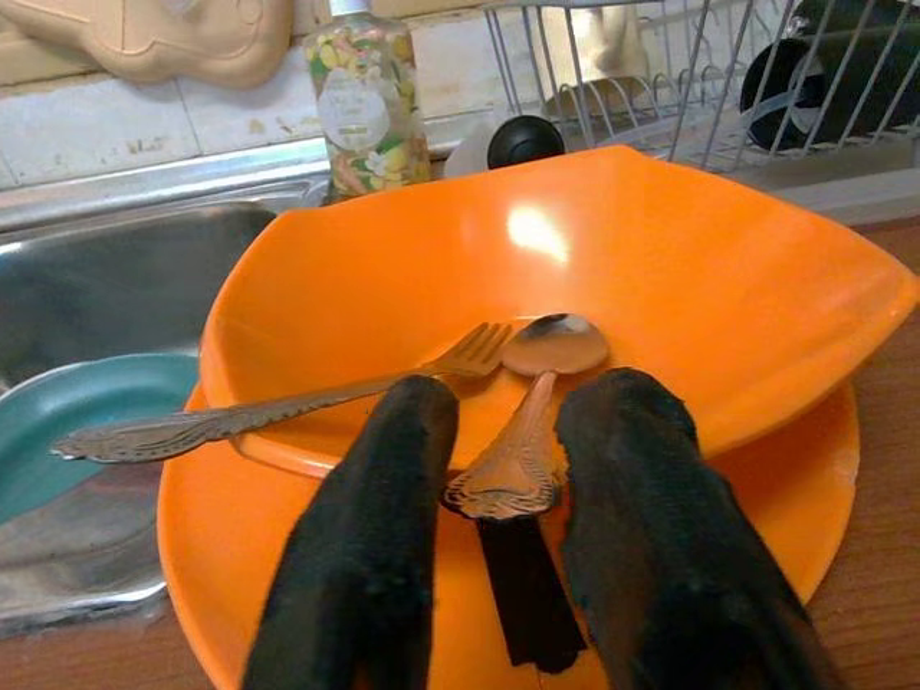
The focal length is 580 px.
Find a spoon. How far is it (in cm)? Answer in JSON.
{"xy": [561, 351], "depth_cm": 21.5}
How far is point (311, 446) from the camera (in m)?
0.117
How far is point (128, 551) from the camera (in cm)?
18.3
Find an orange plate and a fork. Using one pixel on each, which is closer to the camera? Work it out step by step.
Orange plate: at (726, 291), depth ≈ 19.2 cm
Fork: at (167, 437), depth ≈ 10.6 cm
Depths: 10.6 < 19.2
Answer: fork
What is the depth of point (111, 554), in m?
0.184
